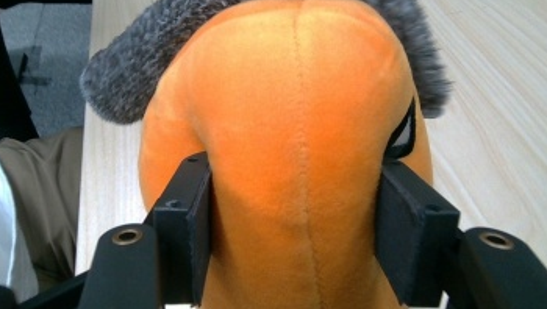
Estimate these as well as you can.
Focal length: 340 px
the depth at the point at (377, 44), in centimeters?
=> 8.1
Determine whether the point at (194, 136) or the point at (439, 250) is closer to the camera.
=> point at (439, 250)
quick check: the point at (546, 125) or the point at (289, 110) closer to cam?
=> point at (289, 110)
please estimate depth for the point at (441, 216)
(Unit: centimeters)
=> 7.0
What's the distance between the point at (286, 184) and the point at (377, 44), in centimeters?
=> 4.0
